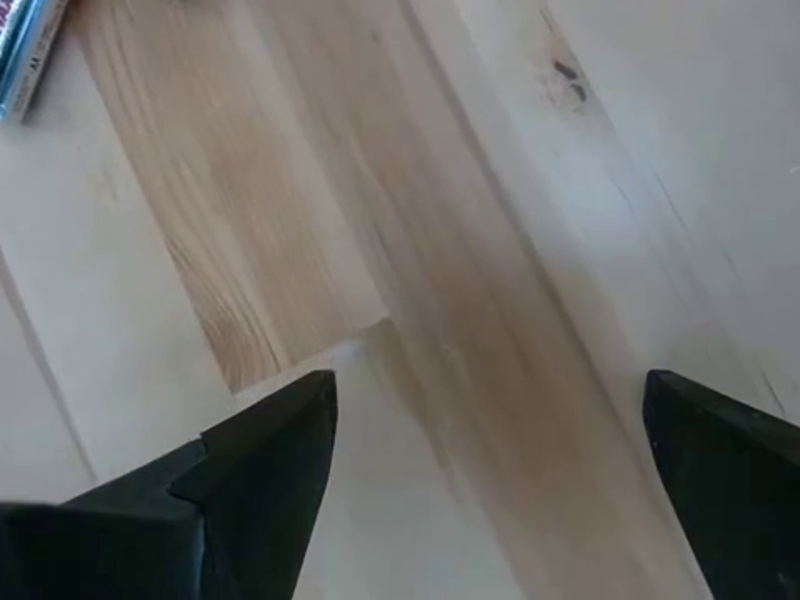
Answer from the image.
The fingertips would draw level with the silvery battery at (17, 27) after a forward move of 1.8 inches.
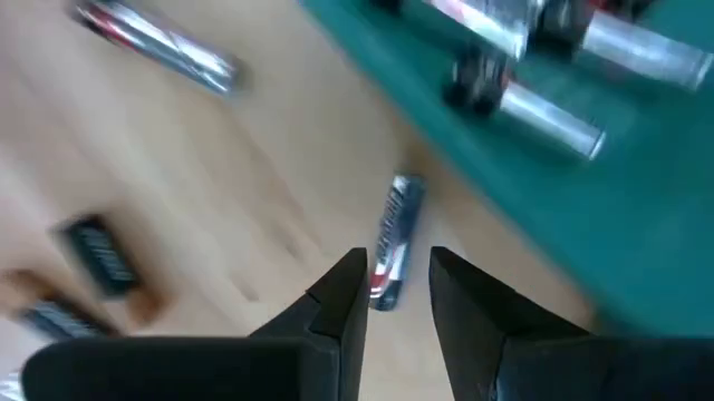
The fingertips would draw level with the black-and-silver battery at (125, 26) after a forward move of 1.4 inches.
